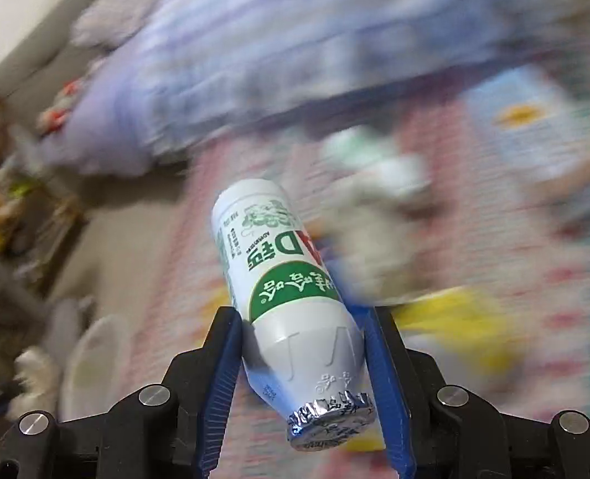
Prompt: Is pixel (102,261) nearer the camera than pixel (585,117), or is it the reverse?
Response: pixel (585,117)

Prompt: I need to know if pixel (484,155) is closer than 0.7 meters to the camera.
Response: yes

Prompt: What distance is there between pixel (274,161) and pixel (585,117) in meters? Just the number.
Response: 0.327

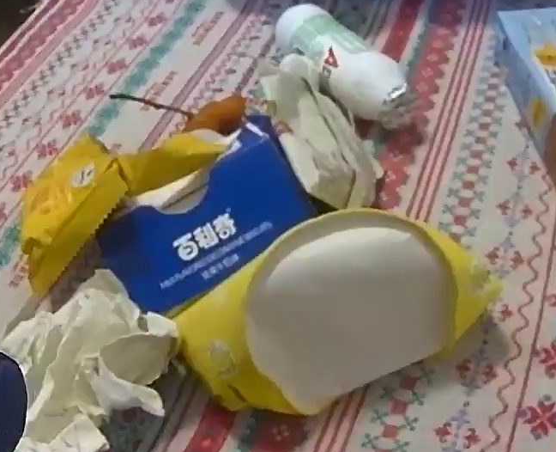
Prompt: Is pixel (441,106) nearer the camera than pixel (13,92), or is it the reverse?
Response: pixel (441,106)

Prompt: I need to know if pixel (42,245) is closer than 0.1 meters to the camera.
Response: no

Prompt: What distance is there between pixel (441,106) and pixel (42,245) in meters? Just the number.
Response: 0.234

